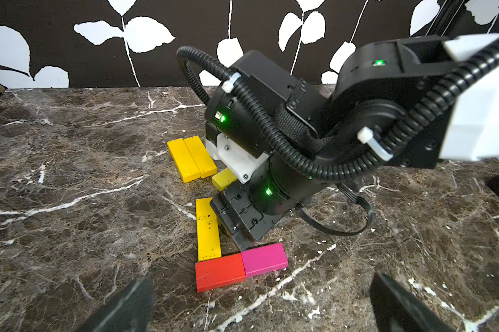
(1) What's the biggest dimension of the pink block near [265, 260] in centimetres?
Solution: 5.9 centimeters
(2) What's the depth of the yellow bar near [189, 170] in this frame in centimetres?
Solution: 38.3 centimeters
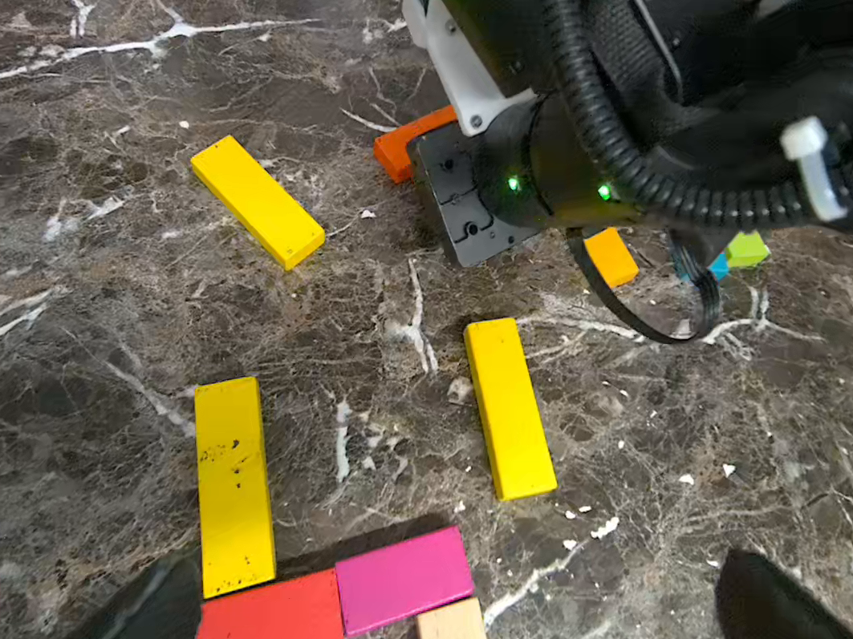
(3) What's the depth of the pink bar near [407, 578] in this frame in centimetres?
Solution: 24.8 centimeters
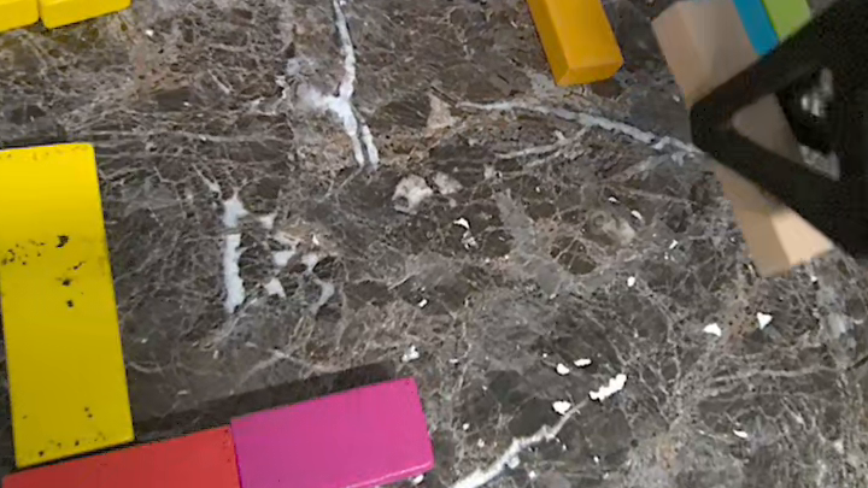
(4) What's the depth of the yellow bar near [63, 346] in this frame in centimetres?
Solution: 23.3 centimeters
